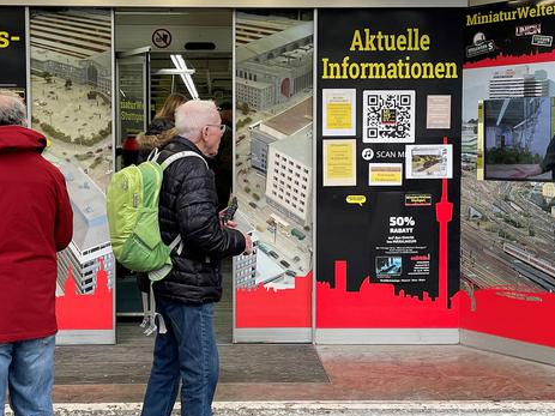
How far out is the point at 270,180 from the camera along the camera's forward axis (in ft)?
19.0

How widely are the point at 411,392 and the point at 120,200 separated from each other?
7.70ft

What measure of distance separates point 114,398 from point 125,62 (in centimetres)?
300

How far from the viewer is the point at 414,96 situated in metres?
5.80

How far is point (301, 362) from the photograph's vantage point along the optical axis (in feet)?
17.7

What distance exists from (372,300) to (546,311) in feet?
4.05

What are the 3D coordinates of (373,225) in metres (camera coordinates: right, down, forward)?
(0.74, 0.13, 5.85)

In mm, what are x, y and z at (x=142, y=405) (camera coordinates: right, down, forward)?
(-779, 1129, 4266)

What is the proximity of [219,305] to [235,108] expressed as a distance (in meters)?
2.14

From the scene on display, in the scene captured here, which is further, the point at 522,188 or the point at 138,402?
the point at 522,188

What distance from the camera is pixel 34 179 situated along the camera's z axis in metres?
2.93

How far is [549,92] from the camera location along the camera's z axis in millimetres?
5305

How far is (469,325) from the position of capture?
19.5 feet

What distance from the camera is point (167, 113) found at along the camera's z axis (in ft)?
16.4

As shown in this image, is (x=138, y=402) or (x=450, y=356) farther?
(x=450, y=356)

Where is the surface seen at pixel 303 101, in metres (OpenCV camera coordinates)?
(0.20, -0.83, 5.76)

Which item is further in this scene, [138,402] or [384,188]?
[384,188]

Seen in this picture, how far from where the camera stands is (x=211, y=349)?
3.75 meters

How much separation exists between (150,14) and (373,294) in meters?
2.94

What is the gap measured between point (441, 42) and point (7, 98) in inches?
149

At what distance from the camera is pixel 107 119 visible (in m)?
5.69
